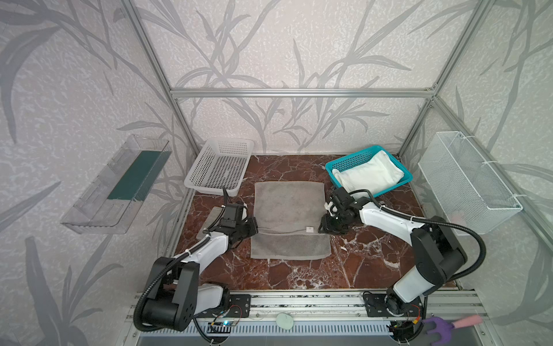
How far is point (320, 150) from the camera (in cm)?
128.3
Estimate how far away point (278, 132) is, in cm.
118.1
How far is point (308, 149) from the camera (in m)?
1.27
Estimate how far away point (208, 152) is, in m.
1.17
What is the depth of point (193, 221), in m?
0.98
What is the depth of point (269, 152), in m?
1.29
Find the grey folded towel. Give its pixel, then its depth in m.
(287, 214), 0.985 m
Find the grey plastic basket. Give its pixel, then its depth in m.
(222, 163), 1.204 m
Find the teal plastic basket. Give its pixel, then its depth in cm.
(355, 159), 112.9 cm
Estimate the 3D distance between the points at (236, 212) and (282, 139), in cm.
60.4
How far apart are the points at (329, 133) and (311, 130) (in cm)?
10.5
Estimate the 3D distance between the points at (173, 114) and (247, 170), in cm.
45.1
